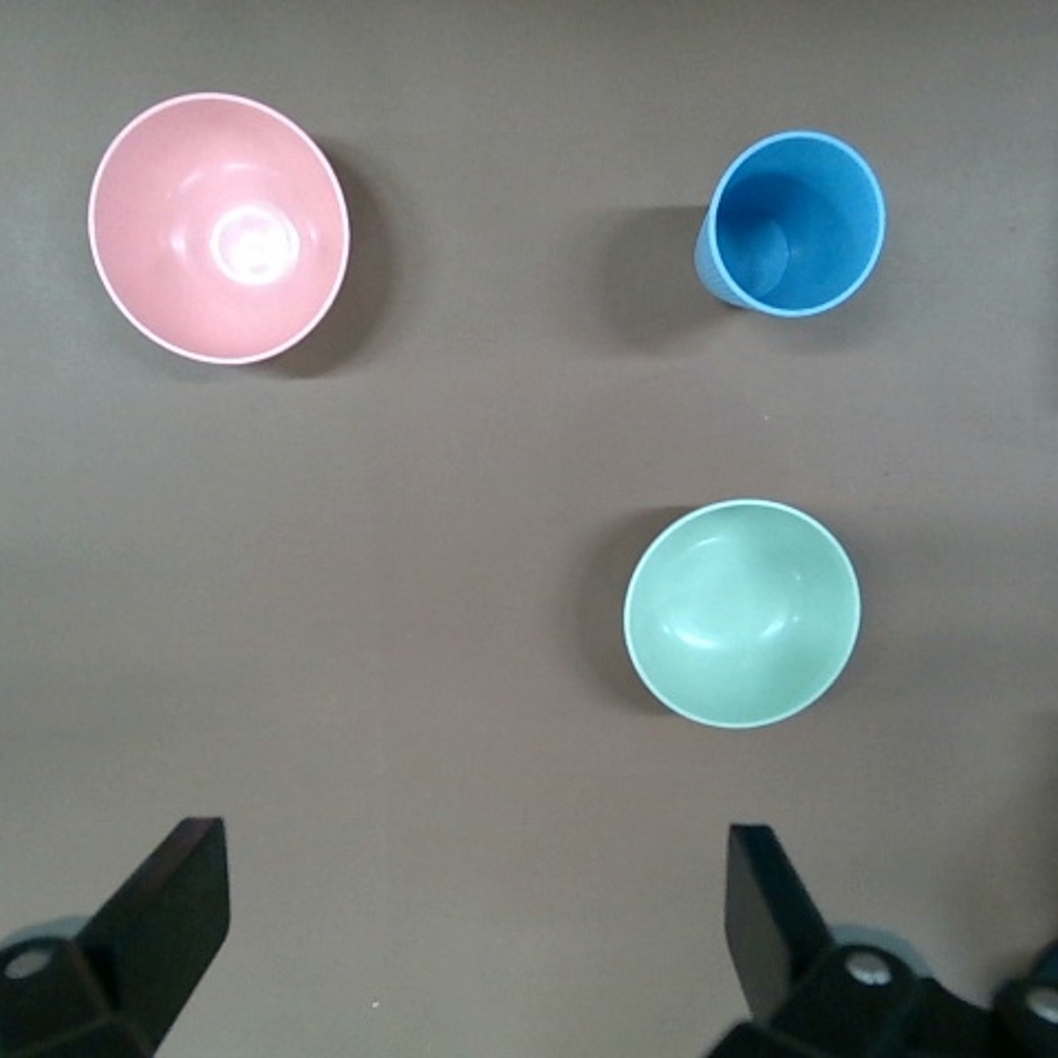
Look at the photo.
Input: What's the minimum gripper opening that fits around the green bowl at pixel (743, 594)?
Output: That'd be about 5.3 inches.
